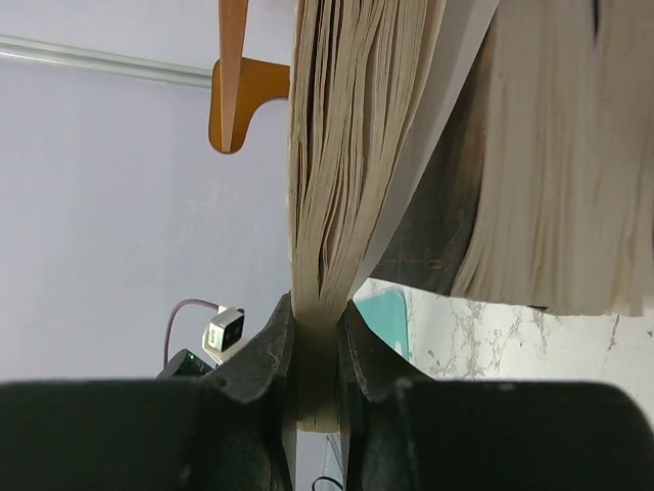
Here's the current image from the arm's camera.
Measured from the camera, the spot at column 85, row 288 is 79.5 centimeters away.
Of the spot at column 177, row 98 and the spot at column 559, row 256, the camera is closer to the spot at column 559, row 256.
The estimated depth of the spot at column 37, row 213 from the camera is 74.7 centimeters.
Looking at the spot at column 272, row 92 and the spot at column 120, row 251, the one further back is the spot at column 120, row 251.
